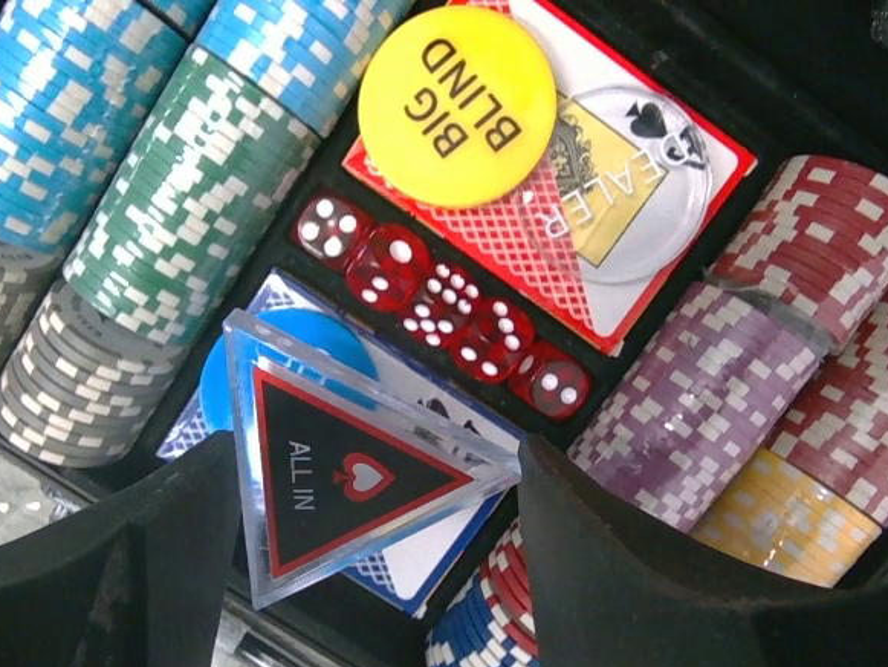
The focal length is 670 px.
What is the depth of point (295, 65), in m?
0.156
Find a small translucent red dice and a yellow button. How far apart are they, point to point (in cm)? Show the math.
Small translucent red dice: at (547, 381), depth ≈ 18.9 cm
Yellow button: at (457, 84), depth ≈ 16.6 cm
Gap across the image ≈ 8.0 cm
Depth gap = 18.9 − 16.6 = 2.3 cm
Straight-line distance = √(gap across the image² + depth gap²) = √(8.0² + 2.3²) = 8.3 cm
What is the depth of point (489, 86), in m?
0.165
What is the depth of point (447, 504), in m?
0.152
